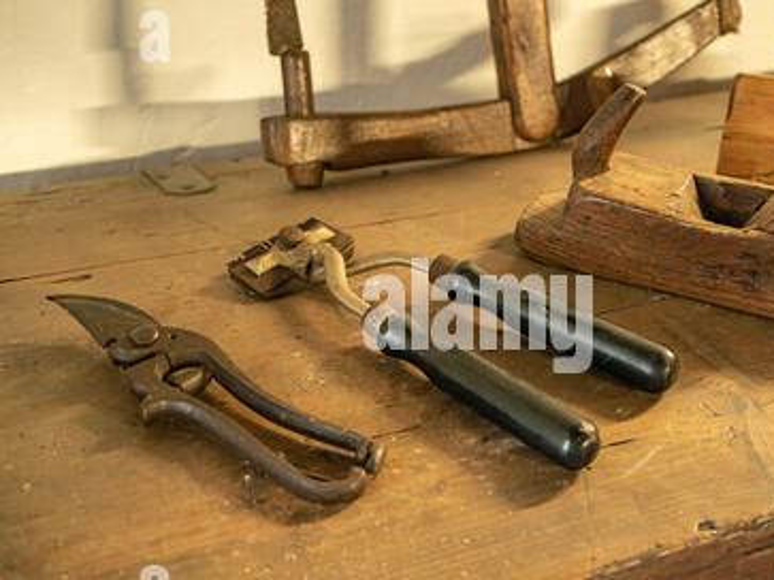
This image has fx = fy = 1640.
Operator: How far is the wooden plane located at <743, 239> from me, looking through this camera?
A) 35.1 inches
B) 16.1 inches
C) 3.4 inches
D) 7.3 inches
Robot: A
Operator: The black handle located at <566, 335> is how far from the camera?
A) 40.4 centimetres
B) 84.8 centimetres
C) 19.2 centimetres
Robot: B
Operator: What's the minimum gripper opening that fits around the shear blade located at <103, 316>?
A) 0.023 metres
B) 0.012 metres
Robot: A
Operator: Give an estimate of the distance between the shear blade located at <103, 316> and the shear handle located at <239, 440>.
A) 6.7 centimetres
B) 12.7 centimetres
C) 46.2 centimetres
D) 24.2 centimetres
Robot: B
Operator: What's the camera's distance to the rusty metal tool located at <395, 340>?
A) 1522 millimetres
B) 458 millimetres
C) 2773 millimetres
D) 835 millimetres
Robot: D
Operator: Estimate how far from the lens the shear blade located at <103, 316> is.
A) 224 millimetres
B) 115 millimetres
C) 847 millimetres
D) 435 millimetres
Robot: C
